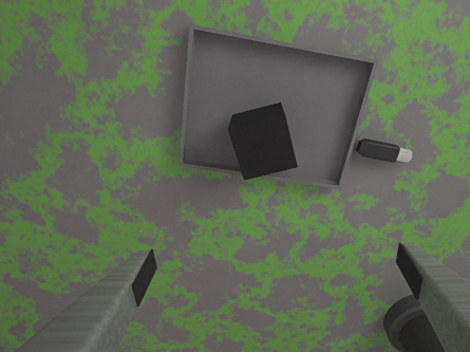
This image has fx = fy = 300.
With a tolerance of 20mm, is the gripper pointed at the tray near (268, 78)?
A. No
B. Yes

A

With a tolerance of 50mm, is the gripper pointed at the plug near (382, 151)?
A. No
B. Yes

A

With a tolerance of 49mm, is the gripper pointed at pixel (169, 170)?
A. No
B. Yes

A

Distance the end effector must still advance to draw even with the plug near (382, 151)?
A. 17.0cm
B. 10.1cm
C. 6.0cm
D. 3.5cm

A

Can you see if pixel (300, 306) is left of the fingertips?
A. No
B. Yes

A

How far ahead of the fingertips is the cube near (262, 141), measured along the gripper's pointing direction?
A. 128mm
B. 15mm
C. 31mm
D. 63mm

A

